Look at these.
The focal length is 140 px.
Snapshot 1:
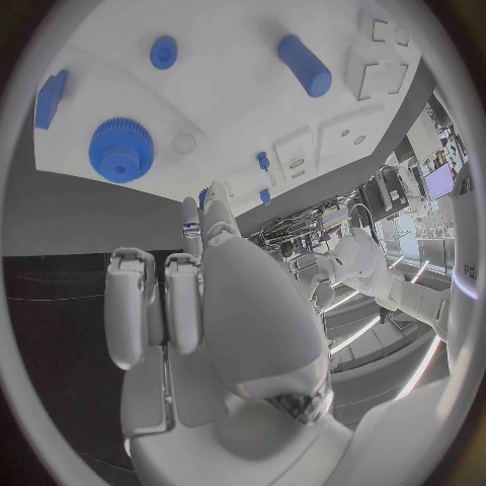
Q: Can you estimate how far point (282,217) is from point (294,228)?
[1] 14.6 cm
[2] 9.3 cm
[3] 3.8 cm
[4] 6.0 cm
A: 1
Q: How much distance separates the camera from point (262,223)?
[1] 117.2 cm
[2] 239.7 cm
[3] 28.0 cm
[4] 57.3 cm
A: 4
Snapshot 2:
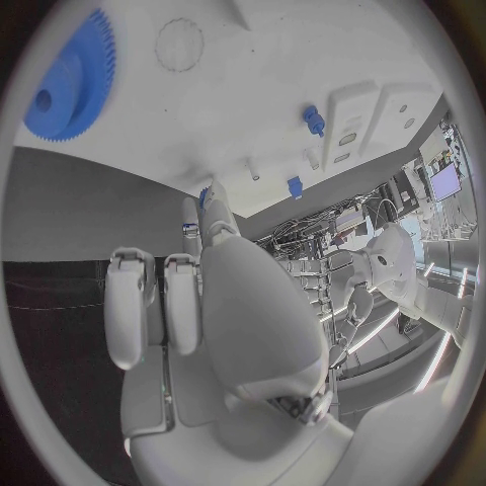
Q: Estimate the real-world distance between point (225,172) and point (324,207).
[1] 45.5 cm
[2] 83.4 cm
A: 1
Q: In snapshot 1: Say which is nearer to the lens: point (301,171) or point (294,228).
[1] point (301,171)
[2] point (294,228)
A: 1
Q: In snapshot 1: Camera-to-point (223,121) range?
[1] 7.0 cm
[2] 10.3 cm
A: 2
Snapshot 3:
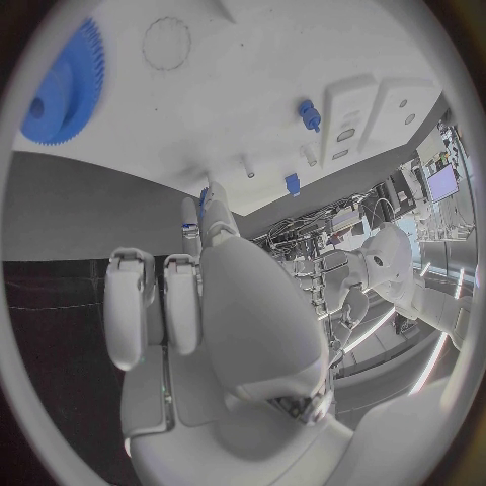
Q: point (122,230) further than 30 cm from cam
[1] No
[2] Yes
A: 1
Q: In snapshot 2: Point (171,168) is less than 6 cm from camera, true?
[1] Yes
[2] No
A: 2
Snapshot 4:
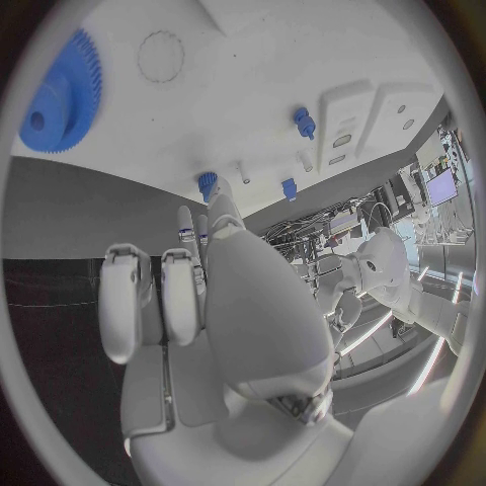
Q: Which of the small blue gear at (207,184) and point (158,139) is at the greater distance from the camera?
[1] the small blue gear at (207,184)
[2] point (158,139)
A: 1
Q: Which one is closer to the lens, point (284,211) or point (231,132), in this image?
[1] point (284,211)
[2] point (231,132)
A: 2
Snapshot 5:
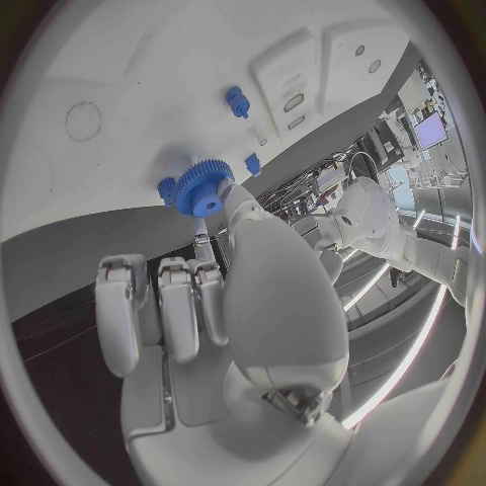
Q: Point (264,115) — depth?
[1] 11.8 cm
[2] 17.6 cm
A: 1
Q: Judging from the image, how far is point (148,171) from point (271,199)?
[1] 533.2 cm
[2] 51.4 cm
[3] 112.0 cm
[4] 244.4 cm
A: 2
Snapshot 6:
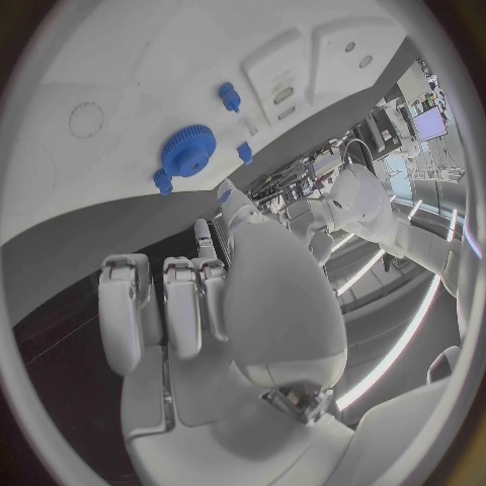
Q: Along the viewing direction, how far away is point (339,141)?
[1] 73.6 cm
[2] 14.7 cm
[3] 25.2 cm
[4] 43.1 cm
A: 4
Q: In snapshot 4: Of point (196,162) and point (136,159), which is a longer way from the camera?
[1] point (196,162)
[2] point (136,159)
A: 1
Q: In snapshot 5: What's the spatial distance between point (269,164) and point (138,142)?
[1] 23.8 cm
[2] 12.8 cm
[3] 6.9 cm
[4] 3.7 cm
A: 1
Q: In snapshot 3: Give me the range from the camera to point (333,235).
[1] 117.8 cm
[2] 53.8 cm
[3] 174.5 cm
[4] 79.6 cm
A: 4
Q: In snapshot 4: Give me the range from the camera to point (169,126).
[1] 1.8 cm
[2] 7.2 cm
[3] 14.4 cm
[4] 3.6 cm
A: 2
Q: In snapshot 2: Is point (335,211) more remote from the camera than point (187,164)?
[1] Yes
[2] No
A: 1
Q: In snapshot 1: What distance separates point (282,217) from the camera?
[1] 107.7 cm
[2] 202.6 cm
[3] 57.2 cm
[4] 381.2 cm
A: 3
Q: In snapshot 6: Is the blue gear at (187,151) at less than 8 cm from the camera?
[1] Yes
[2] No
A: 2
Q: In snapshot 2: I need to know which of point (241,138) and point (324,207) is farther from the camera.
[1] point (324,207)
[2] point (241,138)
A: 1
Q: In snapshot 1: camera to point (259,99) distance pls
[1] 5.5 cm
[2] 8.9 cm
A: 2
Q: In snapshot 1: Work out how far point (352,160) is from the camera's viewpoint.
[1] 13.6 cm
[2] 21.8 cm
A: 2
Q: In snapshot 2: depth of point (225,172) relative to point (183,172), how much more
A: 2.0 cm
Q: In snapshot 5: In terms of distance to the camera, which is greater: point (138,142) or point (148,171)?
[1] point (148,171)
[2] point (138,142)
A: 1
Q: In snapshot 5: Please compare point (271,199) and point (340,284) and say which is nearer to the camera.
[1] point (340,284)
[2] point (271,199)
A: 2
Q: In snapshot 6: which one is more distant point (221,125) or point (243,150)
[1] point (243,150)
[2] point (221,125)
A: 1
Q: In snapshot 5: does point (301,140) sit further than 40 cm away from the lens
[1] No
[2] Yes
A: 1
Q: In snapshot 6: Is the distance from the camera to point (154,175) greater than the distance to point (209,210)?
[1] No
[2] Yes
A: 1
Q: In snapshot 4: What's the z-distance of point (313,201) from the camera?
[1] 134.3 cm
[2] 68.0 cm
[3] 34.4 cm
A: 3
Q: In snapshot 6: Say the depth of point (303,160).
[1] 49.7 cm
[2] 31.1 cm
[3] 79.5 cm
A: 1
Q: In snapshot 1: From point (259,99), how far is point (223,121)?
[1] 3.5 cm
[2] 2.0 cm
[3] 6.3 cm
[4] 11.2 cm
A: 1
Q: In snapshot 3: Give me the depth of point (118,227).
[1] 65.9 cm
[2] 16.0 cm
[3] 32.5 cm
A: 2
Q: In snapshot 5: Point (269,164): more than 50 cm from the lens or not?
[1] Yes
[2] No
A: 2
